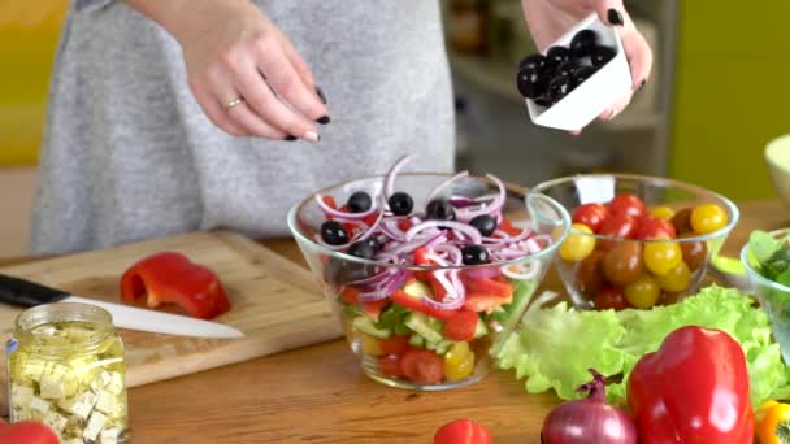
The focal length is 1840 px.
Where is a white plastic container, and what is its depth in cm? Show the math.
Position in the image: (590, 87)
Edge pixels: (559, 129), (617, 35)
Apparent span = √((617 - 559)² + (129 - 35)²) = 110 px
Real span ≈ 8.6 cm
Depth = focal length · real span / apparent span = 1840 · 8.6 / 110 = 143.9 cm
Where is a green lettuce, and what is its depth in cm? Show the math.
Position in the image: (634, 338)
Edge pixels: (496, 353), (772, 338)
Apparent span = √((772 - 496)² + (353 - 338)²) = 276 px
Real span ≈ 21.7 cm
Depth = focal length · real span / apparent span = 1840 · 21.7 / 276 = 144.7 cm
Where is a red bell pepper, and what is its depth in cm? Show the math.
Position in the image: (176, 284)
Edge pixels: (124, 273), (229, 301)
Apparent span = √((229 - 124)² + (301 - 273)²) = 109 px
Real span ≈ 9.3 cm
Depth = focal length · real span / apparent span = 1840 · 9.3 / 109 = 157.0 cm
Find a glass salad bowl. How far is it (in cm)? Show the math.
Position in the image: (426, 269)
Edge pixels: (312, 269), (548, 266)
Apparent span = √((548 - 312)² + (269 - 266)²) = 236 px
Real span ≈ 18.5 cm
Depth = focal length · real span / apparent span = 1840 · 18.5 / 236 = 144.2 cm
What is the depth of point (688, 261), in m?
1.557
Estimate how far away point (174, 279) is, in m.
1.566
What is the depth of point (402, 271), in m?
1.393
